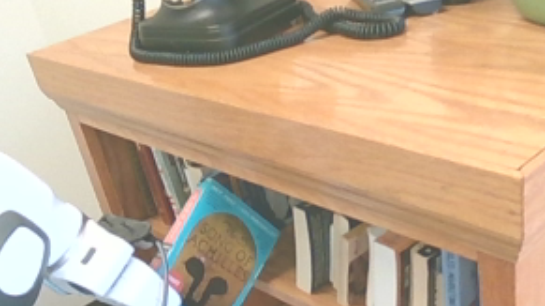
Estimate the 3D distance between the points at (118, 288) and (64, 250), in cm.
6.8
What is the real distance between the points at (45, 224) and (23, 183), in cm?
4.6
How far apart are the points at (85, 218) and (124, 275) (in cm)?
7.9
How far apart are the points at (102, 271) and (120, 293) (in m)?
0.031
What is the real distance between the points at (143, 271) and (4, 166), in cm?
17.1
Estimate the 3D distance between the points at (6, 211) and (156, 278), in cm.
16.4
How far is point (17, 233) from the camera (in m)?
0.698
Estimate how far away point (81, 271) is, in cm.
77.1
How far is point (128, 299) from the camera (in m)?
0.775
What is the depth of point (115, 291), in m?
0.774
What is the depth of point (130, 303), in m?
0.776
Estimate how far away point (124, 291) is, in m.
0.774
